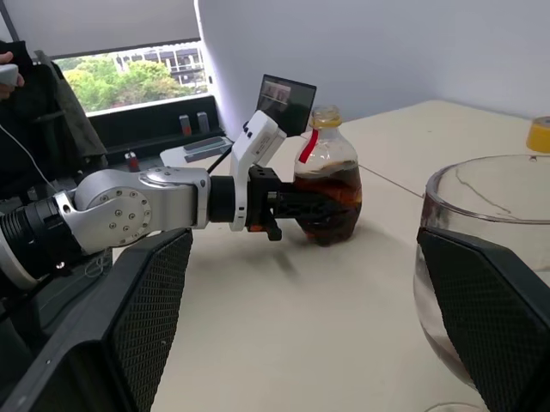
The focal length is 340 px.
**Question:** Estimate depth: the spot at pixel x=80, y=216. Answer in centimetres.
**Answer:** 27.4 centimetres.

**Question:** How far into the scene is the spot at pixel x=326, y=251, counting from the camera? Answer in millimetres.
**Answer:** 373 millimetres.

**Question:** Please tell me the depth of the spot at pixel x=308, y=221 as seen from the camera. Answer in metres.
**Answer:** 0.356 metres.

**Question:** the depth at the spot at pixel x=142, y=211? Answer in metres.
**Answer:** 0.294 metres.

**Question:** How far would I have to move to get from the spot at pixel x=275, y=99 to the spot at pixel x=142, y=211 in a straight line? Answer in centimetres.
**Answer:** 68.9 centimetres.

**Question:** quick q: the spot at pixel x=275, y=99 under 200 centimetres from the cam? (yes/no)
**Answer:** Yes.

